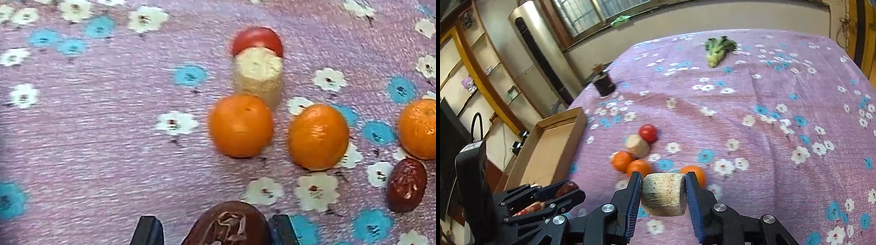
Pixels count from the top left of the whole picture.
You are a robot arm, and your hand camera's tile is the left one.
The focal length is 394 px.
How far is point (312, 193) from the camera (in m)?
0.20
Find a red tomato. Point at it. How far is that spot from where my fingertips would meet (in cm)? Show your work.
Where the fingertips would meet: pixel (212, 228), depth ≈ 13.1 cm
Red tomato: pixel (258, 41), depth ≈ 23.1 cm
Ahead = object depth - fingertip depth = 23.1 - 13.1 = 10.0 cm
Right of the fingertips ≈ 2.7 cm
Down from the fingertips ≈ -8.6 cm
Straight-line distance = √(ahead² + right² + down²) = √(10.0² + 2.7² + (-8.6)²) = 13.5 cm
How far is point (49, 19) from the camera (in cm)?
27.0
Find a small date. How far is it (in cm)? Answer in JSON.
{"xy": [407, 184], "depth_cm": 18.1}
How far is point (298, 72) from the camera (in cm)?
24.8
